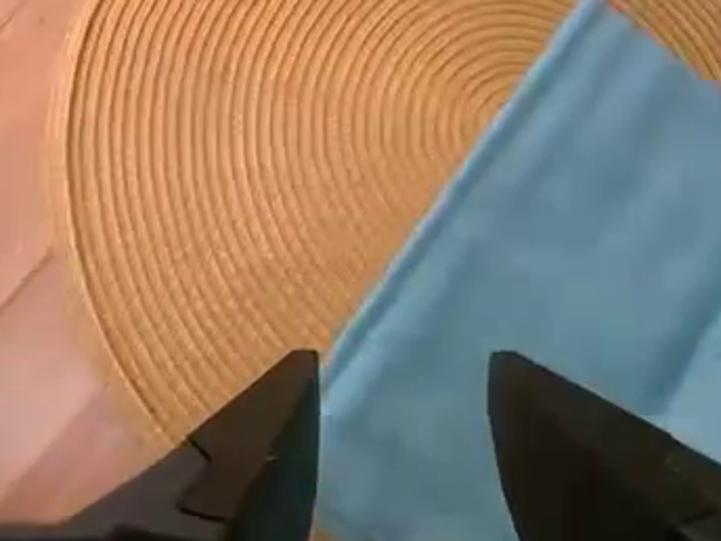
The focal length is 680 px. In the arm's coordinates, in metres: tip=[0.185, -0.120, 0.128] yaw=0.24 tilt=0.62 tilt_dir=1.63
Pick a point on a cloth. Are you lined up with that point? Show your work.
Cloth: pixel (652, 246)
Going straight down, the gripper lands at: (324, 413)
Error right in the picture ≈ 0.128 m
Error up in the picture ≈ 0.062 m
Picture right, in the arm's axes = (cos(yaw), sin(yaw)) = (cos(0.24), sin(0.24)) = (0.971, 0.238)
Picture up, in the arm's axes = (-sin(yaw), cos(yaw)) = (-0.238, 0.971)
Move = error right * picture right + error up * picture up = 0.128 * (0.971, 0.238) + 0.062 * (-0.238, 0.971) = (0.110, 0.091) m
New position = tip + move = (0.185, -0.120) + (0.110, 0.091) = (0.295, -0.029) m
Distance to move = sqrt(0.110^2 + 0.091^2) = 0.143 m
Lined up (within 0.02 m)? 0.143 >= 0.02, so no
